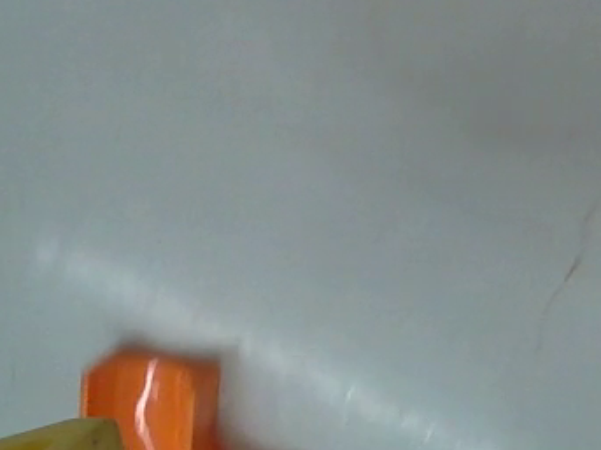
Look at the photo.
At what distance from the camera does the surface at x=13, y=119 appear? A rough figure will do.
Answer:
0.20 m
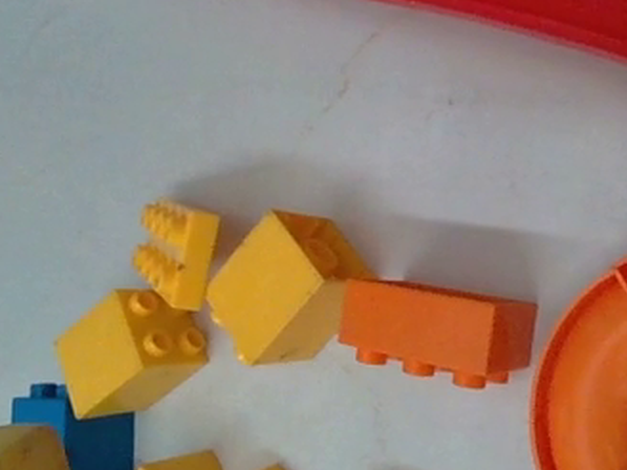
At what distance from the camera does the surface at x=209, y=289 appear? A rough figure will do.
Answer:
0.25 m
